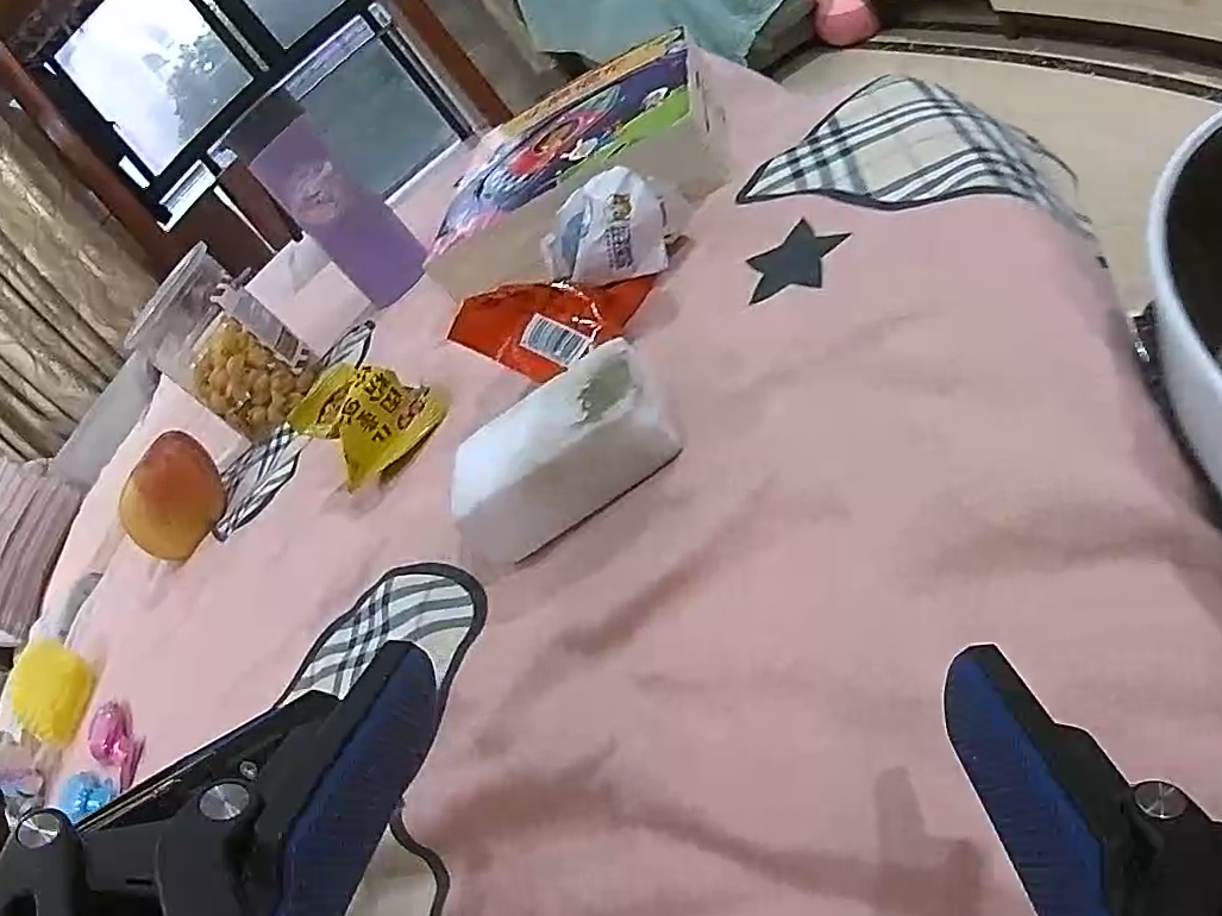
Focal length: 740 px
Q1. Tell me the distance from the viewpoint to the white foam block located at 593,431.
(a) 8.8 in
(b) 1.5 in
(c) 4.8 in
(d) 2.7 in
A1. a

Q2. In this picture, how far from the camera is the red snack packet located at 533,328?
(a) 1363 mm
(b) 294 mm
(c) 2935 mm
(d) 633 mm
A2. b

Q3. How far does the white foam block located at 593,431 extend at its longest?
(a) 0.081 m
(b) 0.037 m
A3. a

